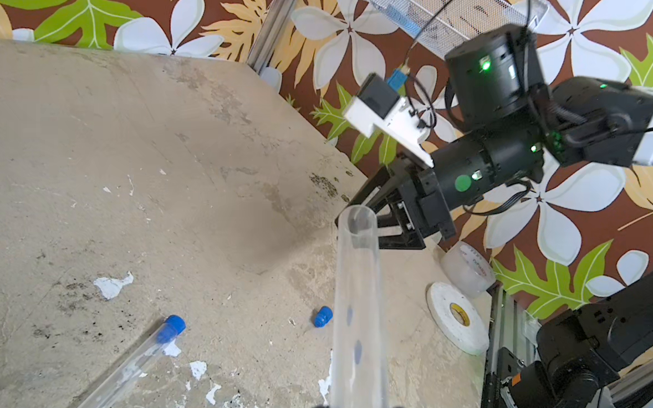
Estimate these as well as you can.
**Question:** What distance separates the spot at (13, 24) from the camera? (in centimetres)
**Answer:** 50.3

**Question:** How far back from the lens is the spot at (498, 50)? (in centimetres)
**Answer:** 29.8

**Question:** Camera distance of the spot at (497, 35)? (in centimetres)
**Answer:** 30.4

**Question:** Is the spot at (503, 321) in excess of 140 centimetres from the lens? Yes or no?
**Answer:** no

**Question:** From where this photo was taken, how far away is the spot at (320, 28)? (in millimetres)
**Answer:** 834

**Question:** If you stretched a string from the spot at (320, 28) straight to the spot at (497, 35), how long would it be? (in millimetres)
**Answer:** 596

